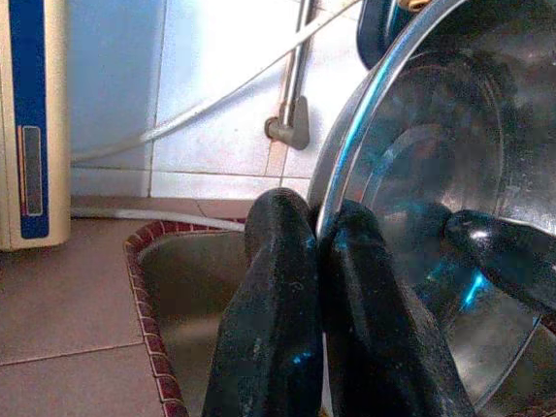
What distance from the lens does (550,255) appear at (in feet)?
0.46

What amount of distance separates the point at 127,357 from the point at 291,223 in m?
0.22

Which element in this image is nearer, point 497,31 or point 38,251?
point 497,31

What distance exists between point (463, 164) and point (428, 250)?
0.136 feet

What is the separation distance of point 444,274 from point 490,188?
0.05 meters

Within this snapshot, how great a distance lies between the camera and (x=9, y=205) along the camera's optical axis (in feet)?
0.95

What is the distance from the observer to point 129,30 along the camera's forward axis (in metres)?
0.43

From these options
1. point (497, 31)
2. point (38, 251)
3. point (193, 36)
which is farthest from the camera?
point (193, 36)

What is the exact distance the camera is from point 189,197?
21.03 inches

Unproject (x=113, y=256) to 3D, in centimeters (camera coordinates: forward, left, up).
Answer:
(36.4, 15.2, -4.4)

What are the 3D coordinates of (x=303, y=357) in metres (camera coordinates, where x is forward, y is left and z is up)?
(0.056, -0.004, -0.021)

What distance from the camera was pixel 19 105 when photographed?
268 mm

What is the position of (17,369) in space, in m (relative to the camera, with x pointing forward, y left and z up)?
(0.229, 0.150, -0.093)

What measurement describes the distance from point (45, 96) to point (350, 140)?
26.7 centimetres

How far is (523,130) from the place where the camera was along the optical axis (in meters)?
0.18

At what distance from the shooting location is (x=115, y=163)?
472 millimetres

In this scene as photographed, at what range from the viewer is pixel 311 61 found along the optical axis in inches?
21.62

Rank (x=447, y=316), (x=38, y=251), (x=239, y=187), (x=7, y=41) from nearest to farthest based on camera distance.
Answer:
(x=447, y=316) < (x=7, y=41) < (x=38, y=251) < (x=239, y=187)

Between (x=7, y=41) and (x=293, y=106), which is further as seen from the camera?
(x=293, y=106)

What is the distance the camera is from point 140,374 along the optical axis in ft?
0.80

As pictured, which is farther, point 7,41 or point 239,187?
point 239,187

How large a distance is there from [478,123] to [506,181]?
0.04m
